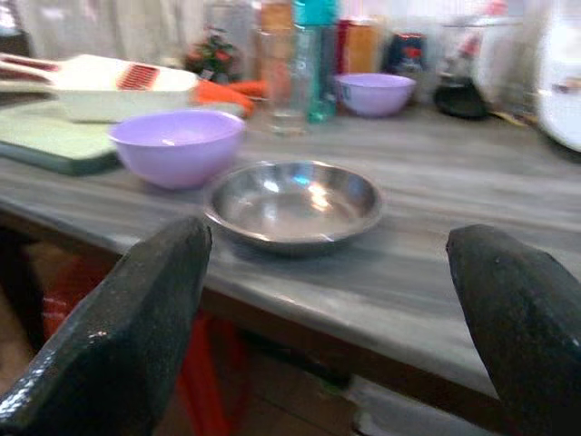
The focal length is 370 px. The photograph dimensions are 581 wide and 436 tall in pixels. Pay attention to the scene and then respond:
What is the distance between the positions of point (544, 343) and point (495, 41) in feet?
2.486

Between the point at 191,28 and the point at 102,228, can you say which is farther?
the point at 191,28

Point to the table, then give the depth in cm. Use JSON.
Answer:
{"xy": [416, 245], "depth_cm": 30.9}

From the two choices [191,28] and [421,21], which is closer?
[421,21]

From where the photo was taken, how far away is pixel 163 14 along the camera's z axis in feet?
3.306

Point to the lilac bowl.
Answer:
(177, 146)

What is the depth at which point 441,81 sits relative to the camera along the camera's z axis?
0.735m

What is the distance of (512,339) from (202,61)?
872 mm

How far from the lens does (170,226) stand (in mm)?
88

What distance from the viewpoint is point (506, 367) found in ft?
0.241

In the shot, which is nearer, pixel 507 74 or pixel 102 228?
pixel 102 228

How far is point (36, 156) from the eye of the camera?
0.461 m

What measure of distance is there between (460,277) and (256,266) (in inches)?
8.05

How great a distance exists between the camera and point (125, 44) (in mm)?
1075

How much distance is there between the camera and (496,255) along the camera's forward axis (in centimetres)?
7.9

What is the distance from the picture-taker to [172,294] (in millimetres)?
73

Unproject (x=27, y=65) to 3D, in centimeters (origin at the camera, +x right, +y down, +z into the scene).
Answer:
(-43.8, -24.1, 61.0)

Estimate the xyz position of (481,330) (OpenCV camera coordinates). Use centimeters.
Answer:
(4.3, 2.7, 8.3)

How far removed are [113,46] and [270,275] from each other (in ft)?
3.656

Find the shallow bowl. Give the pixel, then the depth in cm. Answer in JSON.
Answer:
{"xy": [293, 203], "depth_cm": 36.6}
